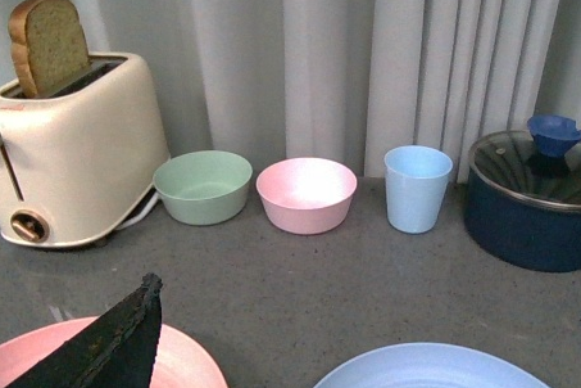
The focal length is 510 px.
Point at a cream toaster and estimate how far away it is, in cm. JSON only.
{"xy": [67, 159], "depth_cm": 49.3}
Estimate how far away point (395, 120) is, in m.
0.639
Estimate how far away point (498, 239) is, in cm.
53.6
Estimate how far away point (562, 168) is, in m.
0.538
